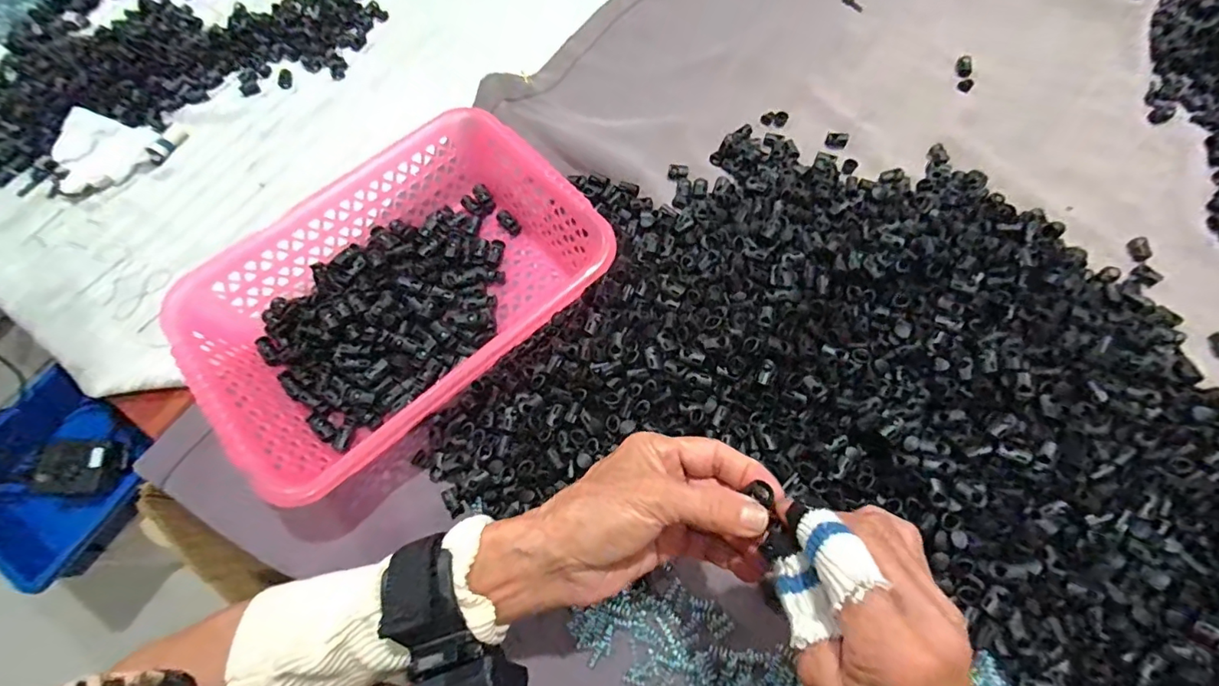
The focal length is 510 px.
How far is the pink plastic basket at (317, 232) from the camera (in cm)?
42.8
